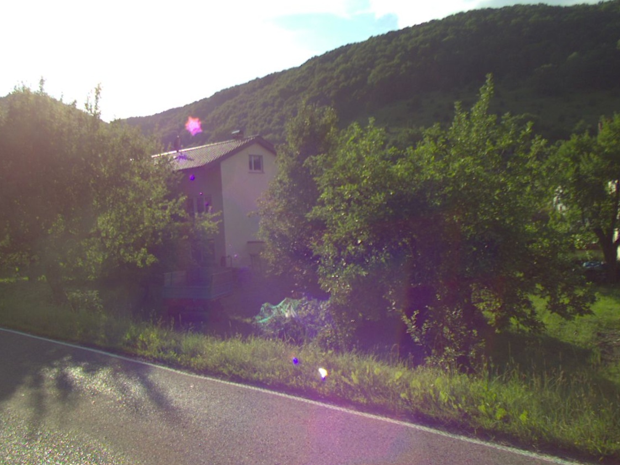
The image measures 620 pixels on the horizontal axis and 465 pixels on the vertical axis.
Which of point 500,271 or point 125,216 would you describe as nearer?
point 500,271

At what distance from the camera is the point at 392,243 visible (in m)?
7.47

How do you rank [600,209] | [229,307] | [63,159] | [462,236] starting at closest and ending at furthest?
[462,236]
[63,159]
[229,307]
[600,209]

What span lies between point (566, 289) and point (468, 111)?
12.7ft

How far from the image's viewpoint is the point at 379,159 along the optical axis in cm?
759

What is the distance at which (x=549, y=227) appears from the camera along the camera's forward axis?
874 centimetres

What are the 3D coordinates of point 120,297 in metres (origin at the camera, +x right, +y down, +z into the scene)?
(-8.25, 2.76, 23.07)

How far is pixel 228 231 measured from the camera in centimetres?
3325

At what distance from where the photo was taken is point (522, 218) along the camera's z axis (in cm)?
835

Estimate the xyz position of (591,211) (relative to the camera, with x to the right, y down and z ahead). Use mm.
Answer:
(13687, -1047, 30102)

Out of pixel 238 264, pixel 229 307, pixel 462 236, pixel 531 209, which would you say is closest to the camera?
pixel 462 236

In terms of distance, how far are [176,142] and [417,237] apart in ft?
106

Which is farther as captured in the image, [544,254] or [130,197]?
[130,197]

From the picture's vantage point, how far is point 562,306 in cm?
863

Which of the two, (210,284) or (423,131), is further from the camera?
(210,284)

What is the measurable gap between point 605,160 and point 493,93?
2301cm

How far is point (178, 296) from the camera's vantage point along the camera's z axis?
697 inches

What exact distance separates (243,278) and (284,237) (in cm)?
813

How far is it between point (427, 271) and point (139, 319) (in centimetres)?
1236

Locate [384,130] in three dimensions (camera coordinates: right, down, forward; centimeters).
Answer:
(99, -136, 780)

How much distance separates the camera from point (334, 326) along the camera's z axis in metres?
15.1

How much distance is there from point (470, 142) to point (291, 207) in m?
11.6

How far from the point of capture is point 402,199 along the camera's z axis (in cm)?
775
